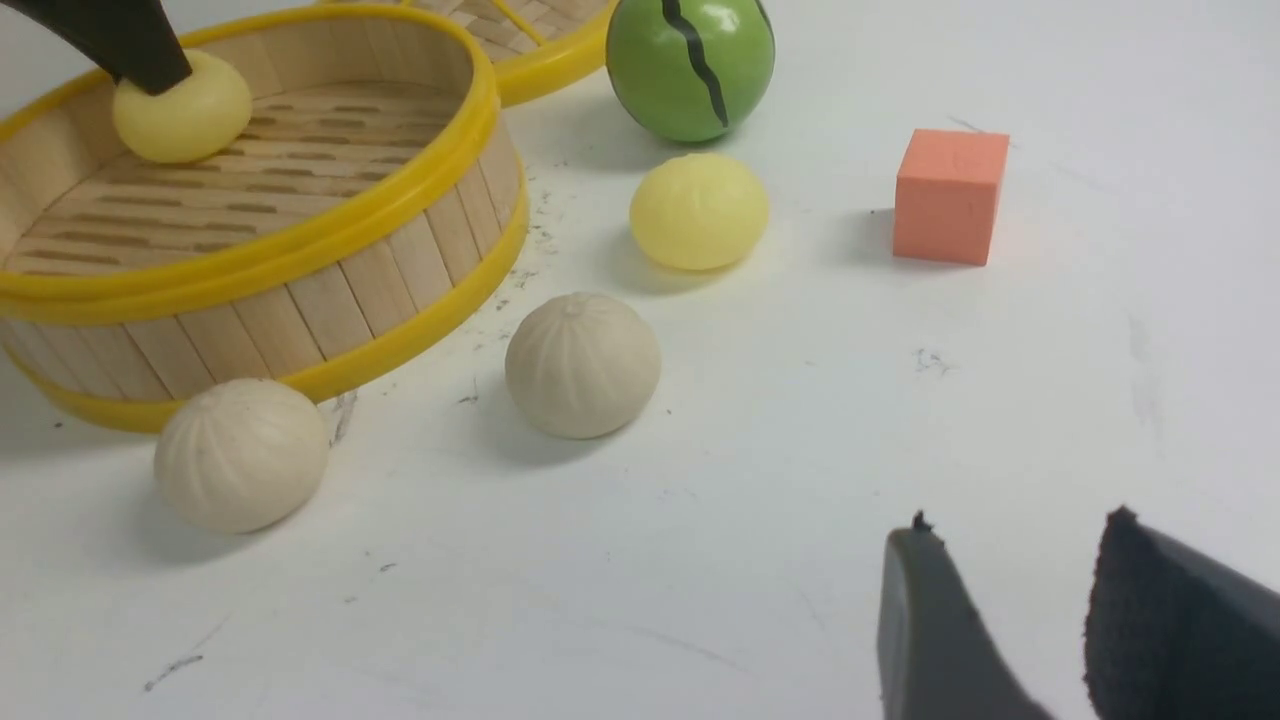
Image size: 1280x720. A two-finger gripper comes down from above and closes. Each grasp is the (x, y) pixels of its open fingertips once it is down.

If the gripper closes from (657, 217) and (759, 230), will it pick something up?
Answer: No

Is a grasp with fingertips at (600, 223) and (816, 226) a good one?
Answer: Yes

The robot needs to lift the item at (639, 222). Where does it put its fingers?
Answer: [[616, 248], [788, 227]]

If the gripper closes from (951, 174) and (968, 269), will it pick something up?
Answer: Yes

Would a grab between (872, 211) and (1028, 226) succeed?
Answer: Yes

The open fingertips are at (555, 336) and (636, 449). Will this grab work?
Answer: Yes

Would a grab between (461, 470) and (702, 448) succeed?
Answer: No

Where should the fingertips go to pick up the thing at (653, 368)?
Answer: [[500, 434], [675, 348]]

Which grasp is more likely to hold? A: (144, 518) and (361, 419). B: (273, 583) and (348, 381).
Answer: A

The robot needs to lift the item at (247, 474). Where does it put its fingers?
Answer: [[135, 487], [384, 464]]

